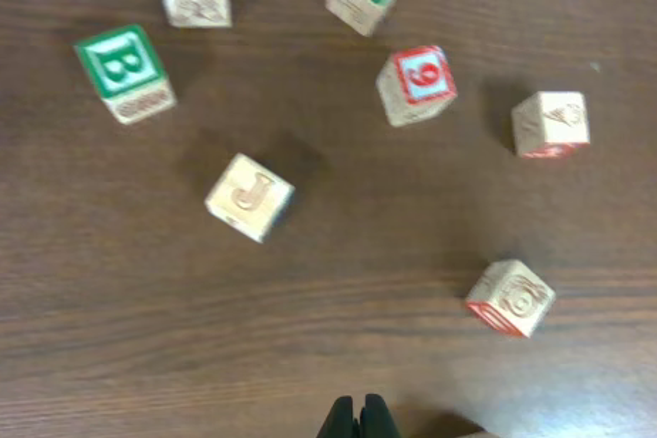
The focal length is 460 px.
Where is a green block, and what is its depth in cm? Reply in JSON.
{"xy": [117, 56], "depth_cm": 21.4}
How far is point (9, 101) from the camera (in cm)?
23.0
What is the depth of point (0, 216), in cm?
22.4
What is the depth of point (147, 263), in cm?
23.8
